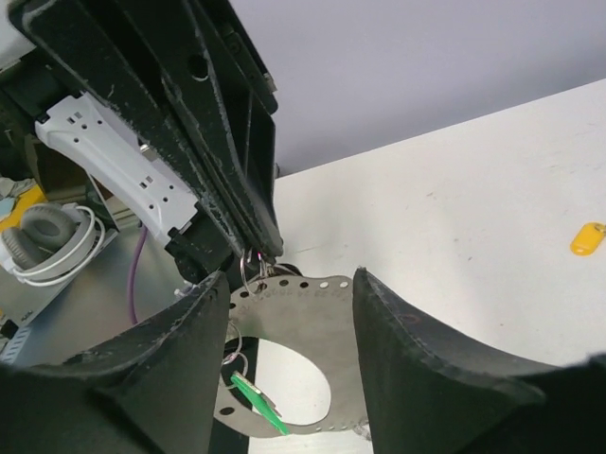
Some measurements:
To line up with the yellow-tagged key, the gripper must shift right.
